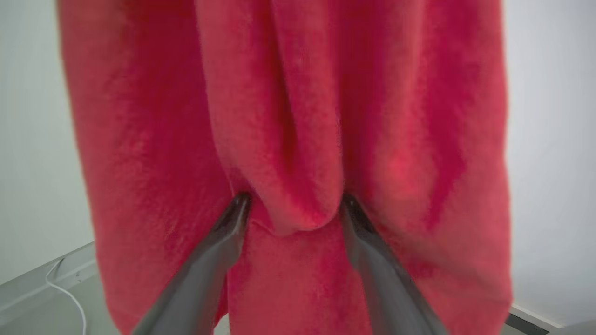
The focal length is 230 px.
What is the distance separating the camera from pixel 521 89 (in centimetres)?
41.9

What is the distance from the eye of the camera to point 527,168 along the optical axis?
457mm

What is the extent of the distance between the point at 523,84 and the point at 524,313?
22.50 inches

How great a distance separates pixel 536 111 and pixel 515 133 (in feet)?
0.170

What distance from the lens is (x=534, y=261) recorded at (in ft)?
1.668

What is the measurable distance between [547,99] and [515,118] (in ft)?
0.183

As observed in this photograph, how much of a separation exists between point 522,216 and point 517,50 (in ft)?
1.146

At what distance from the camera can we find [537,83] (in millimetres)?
401

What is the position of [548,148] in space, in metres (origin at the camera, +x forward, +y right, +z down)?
(0.425, 0.495, -0.072)

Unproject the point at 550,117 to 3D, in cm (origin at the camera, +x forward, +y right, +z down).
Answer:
(40.7, 48.1, -12.8)

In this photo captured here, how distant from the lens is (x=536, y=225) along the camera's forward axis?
1.580 ft

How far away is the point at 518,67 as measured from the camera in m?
0.409

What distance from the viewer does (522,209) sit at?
0.489 m

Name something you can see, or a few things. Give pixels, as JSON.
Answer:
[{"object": "red garment", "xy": [298, 139]}]

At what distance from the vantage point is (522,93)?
42.1cm
